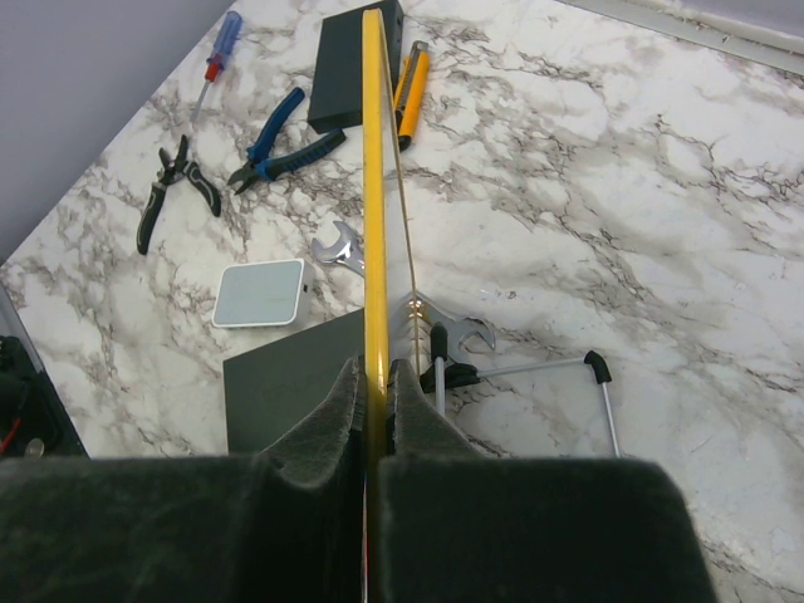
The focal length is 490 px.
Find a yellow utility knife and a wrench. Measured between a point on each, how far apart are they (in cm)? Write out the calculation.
Yellow utility knife: pixel (408, 94), depth ~ 52.5 cm
Wrench: pixel (344, 251), depth ~ 49.7 cm
Difference across the image ~ 18.3 cm
Depth difference = 52.5 - 49.7 = 2.8 cm
Total distance = sqrt(difference across the image**2 + depth difference**2) = sqrt(18.3**2 + 2.8**2) = 18.5 cm
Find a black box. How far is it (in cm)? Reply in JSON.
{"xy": [336, 99], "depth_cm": 55.0}
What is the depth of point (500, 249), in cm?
44.2
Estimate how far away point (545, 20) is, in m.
0.51
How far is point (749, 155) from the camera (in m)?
0.39
